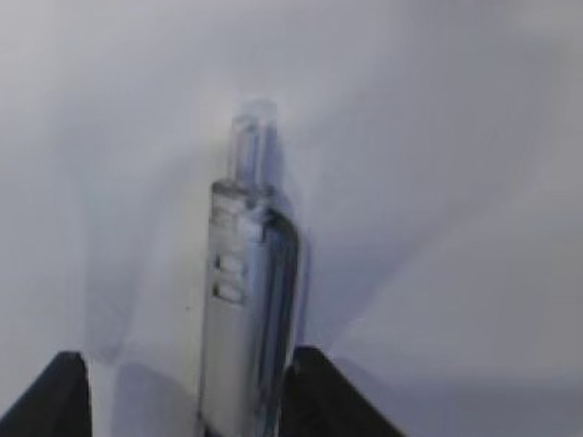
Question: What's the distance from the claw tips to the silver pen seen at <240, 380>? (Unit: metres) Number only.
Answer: 0.010

